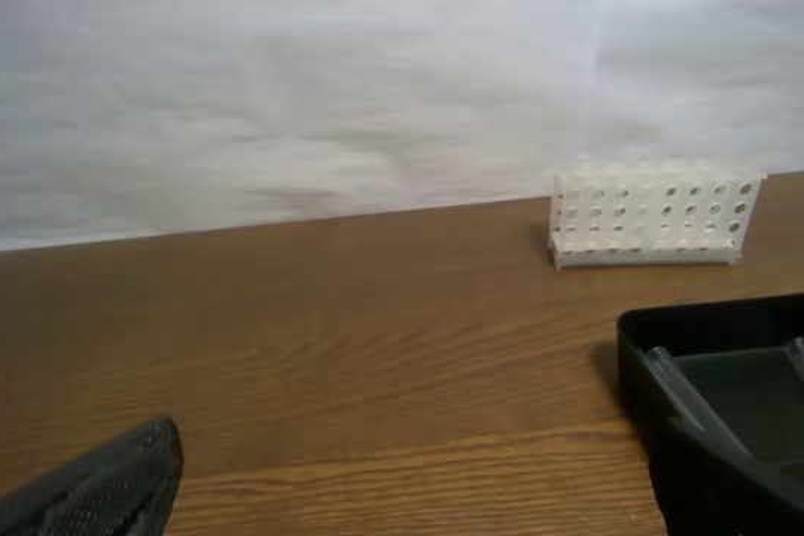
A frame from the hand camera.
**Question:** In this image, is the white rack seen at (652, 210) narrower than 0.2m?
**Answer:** yes

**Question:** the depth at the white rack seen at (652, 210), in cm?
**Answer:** 46.4

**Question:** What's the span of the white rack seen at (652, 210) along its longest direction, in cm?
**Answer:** 18.7

